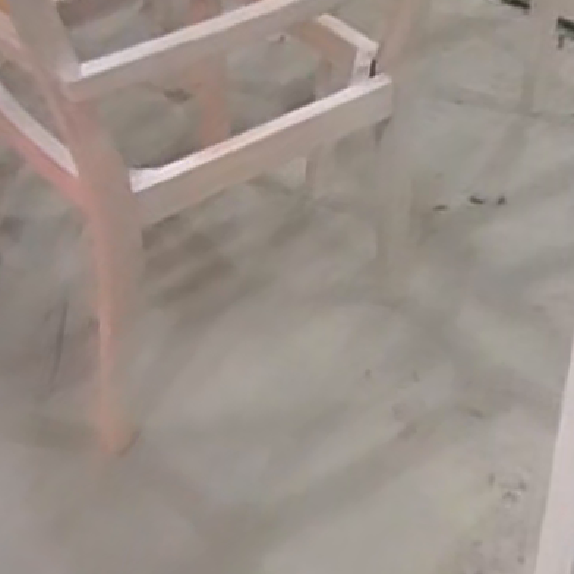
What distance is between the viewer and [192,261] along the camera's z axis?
1695 mm

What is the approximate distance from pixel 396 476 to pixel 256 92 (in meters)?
0.806

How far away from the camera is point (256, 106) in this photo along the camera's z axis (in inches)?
72.72

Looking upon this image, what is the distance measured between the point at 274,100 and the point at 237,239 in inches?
12.68

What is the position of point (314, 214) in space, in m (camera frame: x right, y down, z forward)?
(0.048, -0.130, 1.781)

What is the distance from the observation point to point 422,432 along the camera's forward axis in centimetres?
143.1

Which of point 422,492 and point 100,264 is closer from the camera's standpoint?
point 100,264

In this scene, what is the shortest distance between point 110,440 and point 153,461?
0.076 meters

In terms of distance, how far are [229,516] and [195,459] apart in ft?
0.346

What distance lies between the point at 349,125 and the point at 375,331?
370 mm

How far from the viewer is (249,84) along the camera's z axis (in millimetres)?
1823

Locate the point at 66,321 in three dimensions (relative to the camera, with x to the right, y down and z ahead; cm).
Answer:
(-35.5, 5.5, 158.6)

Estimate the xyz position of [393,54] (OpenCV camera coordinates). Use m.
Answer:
(0.140, -0.309, 1.326)

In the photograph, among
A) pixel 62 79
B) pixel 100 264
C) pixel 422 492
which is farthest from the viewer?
pixel 422 492

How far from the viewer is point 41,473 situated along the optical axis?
1361 mm

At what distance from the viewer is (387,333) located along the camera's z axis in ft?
5.112

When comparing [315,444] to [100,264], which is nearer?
[100,264]

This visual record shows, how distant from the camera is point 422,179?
176.3 cm

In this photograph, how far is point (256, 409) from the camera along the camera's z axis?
1.448 metres

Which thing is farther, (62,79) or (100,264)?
(100,264)

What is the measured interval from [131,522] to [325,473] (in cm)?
27.6

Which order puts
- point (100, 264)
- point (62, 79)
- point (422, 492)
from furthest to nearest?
1. point (422, 492)
2. point (100, 264)
3. point (62, 79)

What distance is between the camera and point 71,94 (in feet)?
3.366
